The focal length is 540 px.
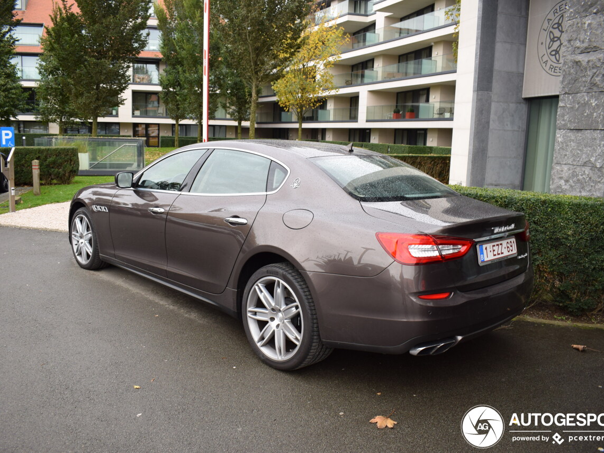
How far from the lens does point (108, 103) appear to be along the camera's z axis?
25.3m

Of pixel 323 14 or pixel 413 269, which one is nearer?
pixel 413 269

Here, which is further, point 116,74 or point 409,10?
point 409,10

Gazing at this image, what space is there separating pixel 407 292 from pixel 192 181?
2407 mm

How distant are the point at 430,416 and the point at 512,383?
80cm

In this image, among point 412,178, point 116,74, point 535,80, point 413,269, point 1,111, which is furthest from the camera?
point 1,111

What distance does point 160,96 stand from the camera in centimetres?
4656

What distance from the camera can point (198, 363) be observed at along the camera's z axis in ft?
13.1

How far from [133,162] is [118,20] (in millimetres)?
7790

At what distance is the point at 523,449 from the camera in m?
3.00

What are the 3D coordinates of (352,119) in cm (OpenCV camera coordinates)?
(421, -895, 4554)

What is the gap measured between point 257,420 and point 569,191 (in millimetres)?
6867

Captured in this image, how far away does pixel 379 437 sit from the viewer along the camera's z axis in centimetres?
305

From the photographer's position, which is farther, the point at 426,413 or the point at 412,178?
the point at 412,178

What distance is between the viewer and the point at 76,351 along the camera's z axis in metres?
4.11

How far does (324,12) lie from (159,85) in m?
19.7

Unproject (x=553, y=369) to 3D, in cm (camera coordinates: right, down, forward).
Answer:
(183, 104, 400)

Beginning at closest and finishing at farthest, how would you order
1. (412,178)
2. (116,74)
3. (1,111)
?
1. (412,178)
2. (116,74)
3. (1,111)

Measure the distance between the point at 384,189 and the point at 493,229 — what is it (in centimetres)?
77

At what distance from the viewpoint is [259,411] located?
3.29 m

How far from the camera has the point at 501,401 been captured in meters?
3.50

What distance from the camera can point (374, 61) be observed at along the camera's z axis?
44.8 metres

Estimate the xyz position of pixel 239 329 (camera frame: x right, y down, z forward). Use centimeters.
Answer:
(-56, 91, 475)
